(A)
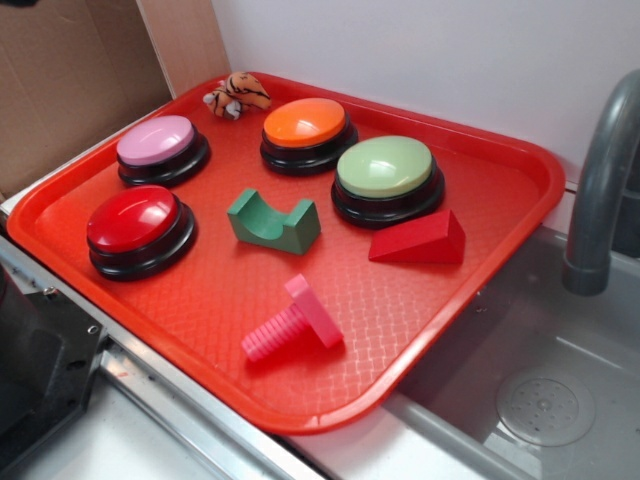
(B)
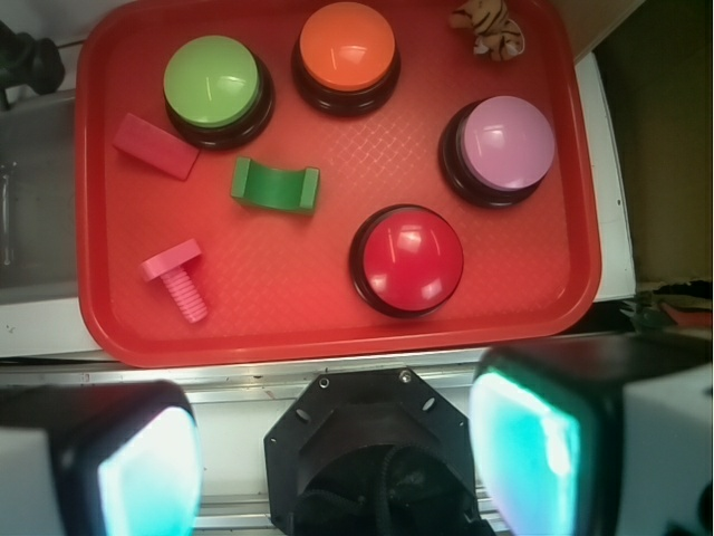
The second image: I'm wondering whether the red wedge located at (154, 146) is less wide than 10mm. Nope
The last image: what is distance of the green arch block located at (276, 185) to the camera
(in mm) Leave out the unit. 264
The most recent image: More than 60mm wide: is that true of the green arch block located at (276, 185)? Nope
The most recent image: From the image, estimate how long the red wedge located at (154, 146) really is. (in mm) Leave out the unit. 61
